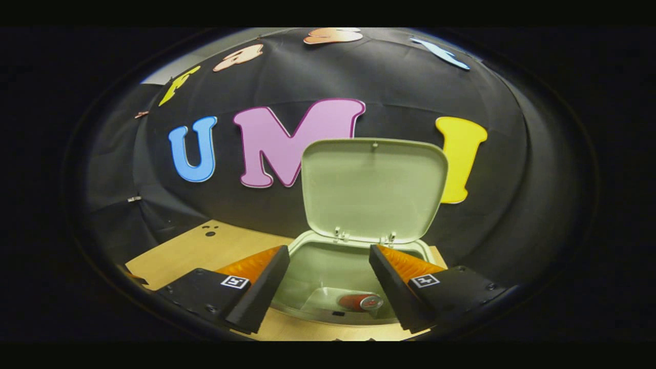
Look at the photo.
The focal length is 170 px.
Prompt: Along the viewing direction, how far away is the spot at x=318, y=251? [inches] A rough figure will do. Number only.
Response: 11

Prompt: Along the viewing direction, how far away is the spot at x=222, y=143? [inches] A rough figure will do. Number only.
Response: 17

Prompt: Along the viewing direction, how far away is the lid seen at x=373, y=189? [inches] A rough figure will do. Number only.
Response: 8

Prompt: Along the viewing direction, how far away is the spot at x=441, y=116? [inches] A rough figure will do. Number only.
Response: 11

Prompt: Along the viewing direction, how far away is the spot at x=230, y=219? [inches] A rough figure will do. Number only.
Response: 26

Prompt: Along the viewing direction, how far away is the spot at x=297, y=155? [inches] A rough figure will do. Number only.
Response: 16

